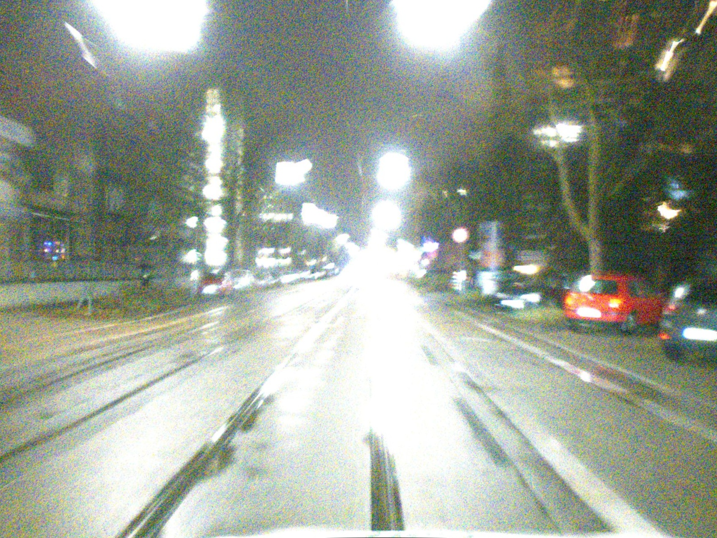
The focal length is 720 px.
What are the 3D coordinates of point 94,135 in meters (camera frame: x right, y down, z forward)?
(-19.80, -9.53, 54.96)

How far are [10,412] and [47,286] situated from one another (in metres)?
24.1

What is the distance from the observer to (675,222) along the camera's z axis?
2772cm

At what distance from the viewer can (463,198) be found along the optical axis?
36492 mm

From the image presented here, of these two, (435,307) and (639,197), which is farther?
(435,307)

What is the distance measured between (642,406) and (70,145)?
160 feet

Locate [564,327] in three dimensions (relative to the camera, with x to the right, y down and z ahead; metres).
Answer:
(5.64, 1.52, 19.62)

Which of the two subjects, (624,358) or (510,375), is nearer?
(510,375)

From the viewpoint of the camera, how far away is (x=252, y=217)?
57.8m

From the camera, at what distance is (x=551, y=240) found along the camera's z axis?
44.0 m

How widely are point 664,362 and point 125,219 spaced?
61.2 m

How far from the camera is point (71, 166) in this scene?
50643 mm

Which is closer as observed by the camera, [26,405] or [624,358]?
[26,405]

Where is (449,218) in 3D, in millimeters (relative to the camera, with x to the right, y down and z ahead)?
(4638, -2462, 36678)

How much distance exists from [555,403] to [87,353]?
8.85m

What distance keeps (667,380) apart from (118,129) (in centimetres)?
6092

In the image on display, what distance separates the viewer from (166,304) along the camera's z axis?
99.9 ft

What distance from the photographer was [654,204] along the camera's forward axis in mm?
27942

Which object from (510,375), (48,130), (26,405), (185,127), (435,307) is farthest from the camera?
(48,130)

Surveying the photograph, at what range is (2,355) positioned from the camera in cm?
1370

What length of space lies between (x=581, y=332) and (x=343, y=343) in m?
6.63

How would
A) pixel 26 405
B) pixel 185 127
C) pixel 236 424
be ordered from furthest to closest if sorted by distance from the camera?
pixel 185 127 → pixel 26 405 → pixel 236 424

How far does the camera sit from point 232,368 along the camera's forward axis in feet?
36.8
